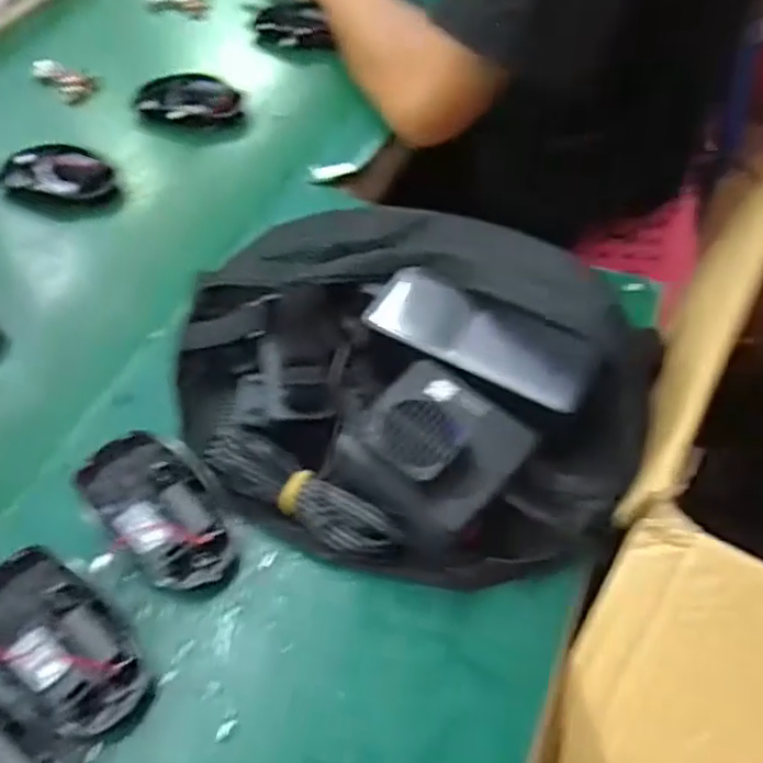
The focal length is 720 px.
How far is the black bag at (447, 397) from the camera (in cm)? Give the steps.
Edges: (174, 382), (650, 382)
Physical span ≈ 27.5 cm
Span in the image = 650 − 174 = 476 px
Depth = focal length × physical span / span in the image = 720 × 27.5 / 476 = 41.6 cm
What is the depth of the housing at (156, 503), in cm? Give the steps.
Edges: (109, 441), (217, 588)
Physical span ≈ 9.9 cm
Span in the image = √((217 − 109)² + (588 − 441)²) = 182 px
Depth = focal length × physical span / span in the image = 720 × 9.9 / 182 = 39.2 cm
